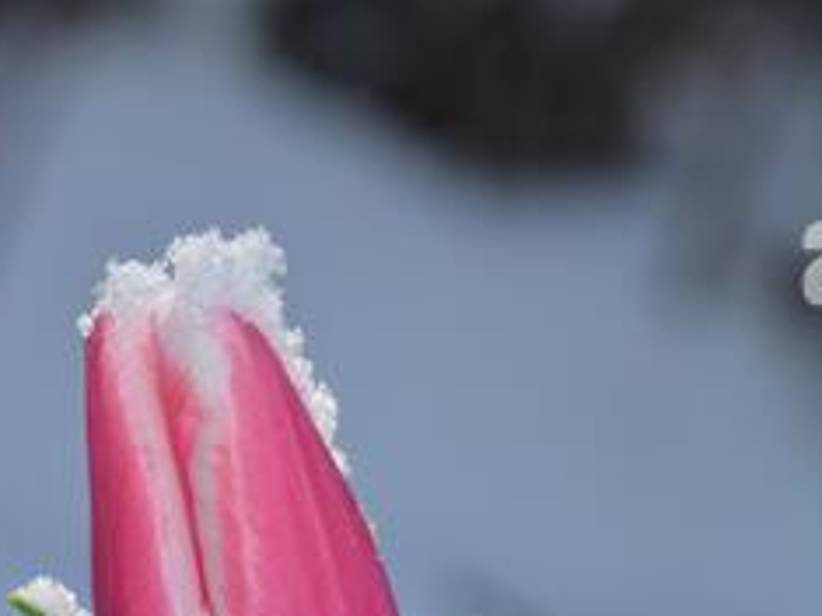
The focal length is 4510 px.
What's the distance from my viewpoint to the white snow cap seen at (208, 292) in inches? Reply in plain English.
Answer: In camera coordinates, the white snow cap seen at (208, 292) has a depth of 19.6 inches.
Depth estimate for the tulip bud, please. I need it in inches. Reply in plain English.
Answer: In this image, the depth of the tulip bud is roughly 19.5 inches.
